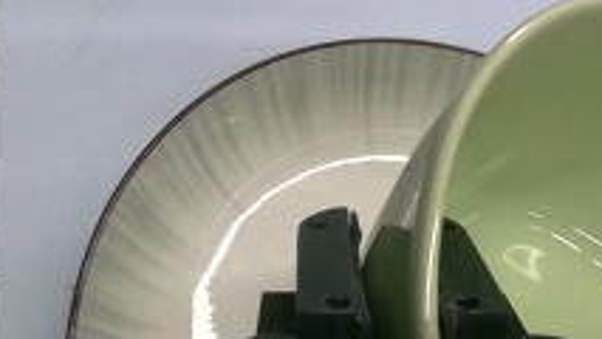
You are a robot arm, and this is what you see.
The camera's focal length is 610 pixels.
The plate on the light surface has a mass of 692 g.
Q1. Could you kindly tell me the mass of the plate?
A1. The plate has a mass of 692 g.

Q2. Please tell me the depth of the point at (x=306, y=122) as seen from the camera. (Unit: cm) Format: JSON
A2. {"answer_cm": 18}

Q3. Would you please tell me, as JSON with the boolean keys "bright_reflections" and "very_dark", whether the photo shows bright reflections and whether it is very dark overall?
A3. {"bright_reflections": true, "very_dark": false}

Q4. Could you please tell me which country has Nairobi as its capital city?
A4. Nairobi is the capital city of Kenya.

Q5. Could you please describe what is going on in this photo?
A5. A dark two-fingered gripper is holding the rim of a green, bowl-like dish on the right. Behind it, a pale plate with a dark edge and faint streaks around its rim rests on a light, bluish surface.

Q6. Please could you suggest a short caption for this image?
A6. Gripper holding a green dish over a plate

